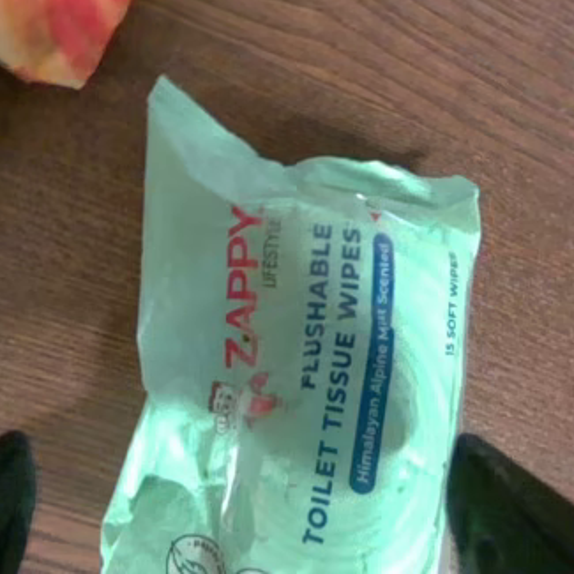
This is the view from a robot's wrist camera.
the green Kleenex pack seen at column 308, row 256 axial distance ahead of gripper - 3 centimeters
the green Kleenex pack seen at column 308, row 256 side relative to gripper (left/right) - right
